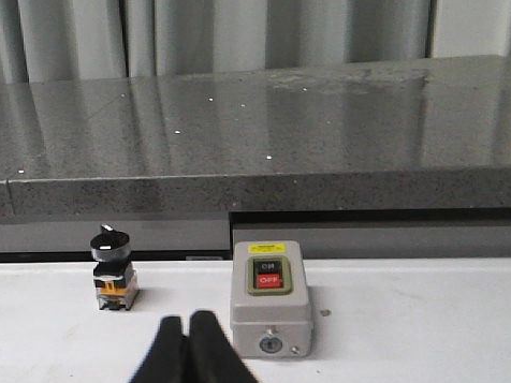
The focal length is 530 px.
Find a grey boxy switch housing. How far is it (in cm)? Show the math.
Location: (271, 313)
Opposite edges: (231, 299), (308, 299)
Apparent size = 308 − 231 = 77 px
True size ≈ 5.5 cm
Depth = focal length × true size ÷ apparent size = 530 × 5.5 ÷ 77 = 37.9 cm
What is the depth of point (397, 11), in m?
1.003
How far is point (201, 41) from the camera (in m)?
1.098
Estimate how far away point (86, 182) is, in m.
0.520
